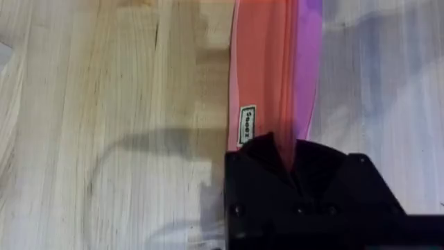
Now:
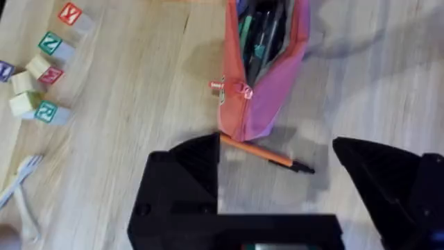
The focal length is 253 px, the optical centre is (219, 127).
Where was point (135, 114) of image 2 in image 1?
[102, 179]
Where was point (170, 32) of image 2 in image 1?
[135, 51]
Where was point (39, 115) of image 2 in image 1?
out of view
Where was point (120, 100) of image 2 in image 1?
[74, 162]
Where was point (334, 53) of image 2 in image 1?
[362, 50]
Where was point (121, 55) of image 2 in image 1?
[64, 93]
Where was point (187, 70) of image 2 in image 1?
[170, 101]
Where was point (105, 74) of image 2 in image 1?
[43, 126]
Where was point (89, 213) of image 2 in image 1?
out of view
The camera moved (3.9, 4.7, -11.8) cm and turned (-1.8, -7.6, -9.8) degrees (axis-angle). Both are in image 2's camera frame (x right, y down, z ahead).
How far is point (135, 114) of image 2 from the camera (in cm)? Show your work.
Same point in image 1: (102, 179)
Lens distortion: small
Without the rotation = (102, 179) rotated by (1.8, 7.6, 9.8) degrees = (135, 152)
Parallax in y = 152 − 114 = 38 px
Pixels from centre = 152 − 127 = 25 px
Depth = (focal length × move down − pixels from centre × move ahead) / parallax = (253 × 4.7 − 25 × (-11.8)) / 38 = (1189.1 − (-295)) / 38 = 1484.1 / 38 = 39.1 cm
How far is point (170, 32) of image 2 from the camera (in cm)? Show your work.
Same point in image 1: (135, 51)
Lens distortion: small
Without the rotation = (135, 51) rotated by (1.8, 7.6, 9.8) degrees = (184, 35)
Parallax in x = 184 − 170 = 14 px
Pixels from centre = 184 − 219 = -35 px
Depth = (focal length × move right − pixels from centre × move ahead) / parallax = (253 × 3.9 − (-35) × (-11.8)) / 14 = (986.7 − 413) / 14 = 573.7 / 14 = 41.0 cm
